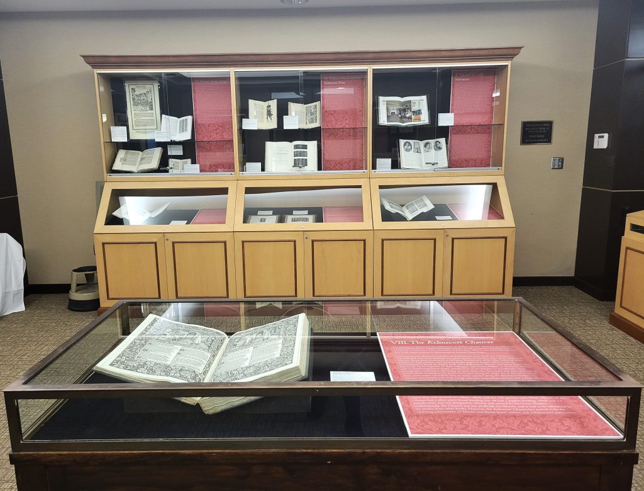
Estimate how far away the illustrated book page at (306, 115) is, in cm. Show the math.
Opposite edges: (288, 114), (320, 114)
Actual span ≈ 28.6 cm
Span in pixels = 320 - 288 = 32 px
Focal length ≈ 460 px
Depth = focal length * actual span / span in pixels = 460 * 28.6 / 32 = 411.1 cm
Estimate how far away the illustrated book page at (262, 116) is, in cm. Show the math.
Opposite edges: (262, 101), (262, 129)
Actual span ≈ 24.5 cm
Span in pixels = 129 - 101 = 28 px
Depth = focal length * actual span / span in pixels = 460 * 24.5 / 28 = 402.5 cm
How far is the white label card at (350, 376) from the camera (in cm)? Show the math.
Opposite edges: (329, 376), (375, 376)
Actual span ≈ 12.7 cm
Span in pixels = 375 - 329 = 46 px
Depth = focal length * actual span / span in pixels = 460 * 12.7 / 46 = 127.0 cm
